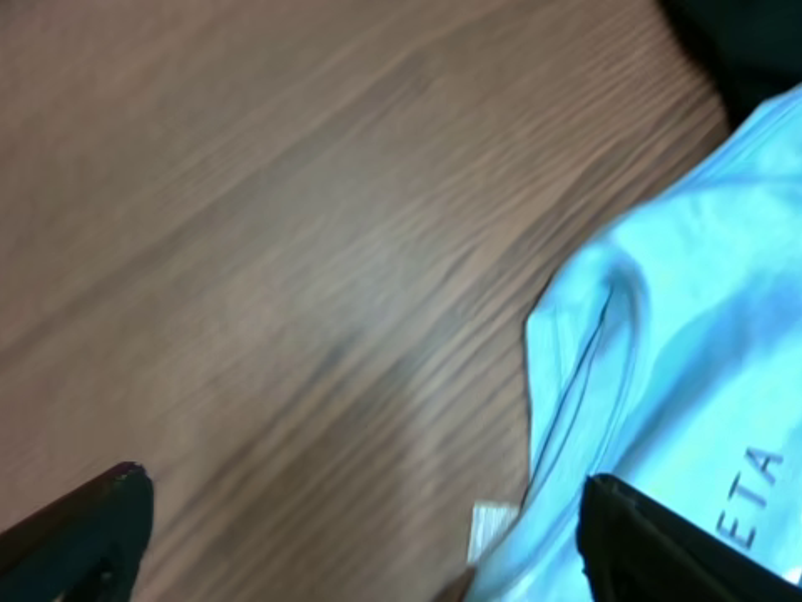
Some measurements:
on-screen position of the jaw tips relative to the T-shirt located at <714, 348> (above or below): below
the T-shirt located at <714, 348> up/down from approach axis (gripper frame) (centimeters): down 5.0
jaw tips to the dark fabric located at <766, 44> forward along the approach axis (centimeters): 24.2
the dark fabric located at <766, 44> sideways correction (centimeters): right 20.7
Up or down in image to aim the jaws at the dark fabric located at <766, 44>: up
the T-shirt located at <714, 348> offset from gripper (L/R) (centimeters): right 15.2
